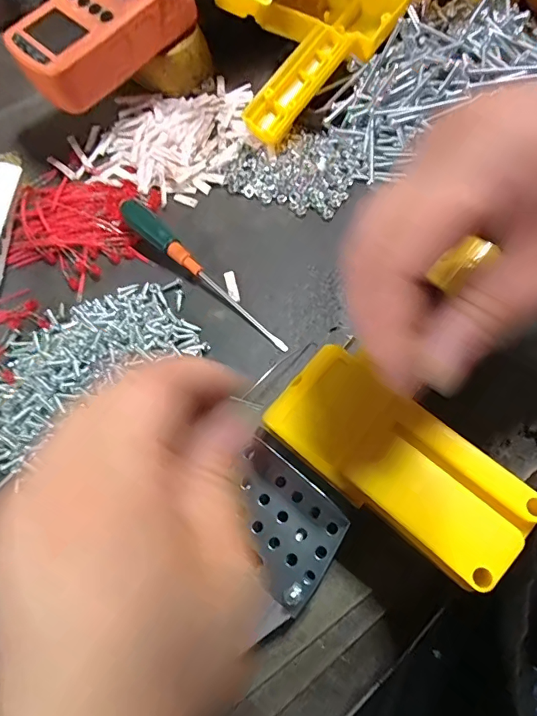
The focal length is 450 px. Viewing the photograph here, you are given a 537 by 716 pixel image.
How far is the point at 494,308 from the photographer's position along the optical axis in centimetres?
13.5

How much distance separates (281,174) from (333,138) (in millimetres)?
47

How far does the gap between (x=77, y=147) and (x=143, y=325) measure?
0.187 m

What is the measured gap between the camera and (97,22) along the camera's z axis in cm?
32.2

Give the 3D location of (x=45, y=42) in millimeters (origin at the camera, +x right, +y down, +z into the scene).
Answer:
(-148, -211, 324)

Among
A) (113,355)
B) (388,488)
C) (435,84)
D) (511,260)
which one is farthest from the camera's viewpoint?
(435,84)

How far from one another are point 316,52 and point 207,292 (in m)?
0.206

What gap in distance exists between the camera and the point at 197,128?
35.1 cm

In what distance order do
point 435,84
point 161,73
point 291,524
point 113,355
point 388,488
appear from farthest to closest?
point 161,73 → point 435,84 → point 113,355 → point 291,524 → point 388,488

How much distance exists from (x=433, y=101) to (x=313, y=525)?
0.288 meters

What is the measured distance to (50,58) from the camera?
1.037 ft

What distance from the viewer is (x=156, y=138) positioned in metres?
0.355

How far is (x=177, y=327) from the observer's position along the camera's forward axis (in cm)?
27.7

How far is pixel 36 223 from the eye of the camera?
0.327m

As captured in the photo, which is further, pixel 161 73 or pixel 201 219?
pixel 161 73

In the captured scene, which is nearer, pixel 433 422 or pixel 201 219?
pixel 433 422

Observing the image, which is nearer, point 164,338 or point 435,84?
point 164,338

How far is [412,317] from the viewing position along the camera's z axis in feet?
0.455

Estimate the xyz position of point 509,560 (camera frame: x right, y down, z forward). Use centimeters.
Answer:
(8.6, 7.2, 15.3)

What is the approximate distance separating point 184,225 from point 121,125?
0.390ft

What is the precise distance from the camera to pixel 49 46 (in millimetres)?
323

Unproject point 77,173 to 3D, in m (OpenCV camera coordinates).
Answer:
(-0.139, -0.135, 0.350)

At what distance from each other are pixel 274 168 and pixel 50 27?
7.02 inches
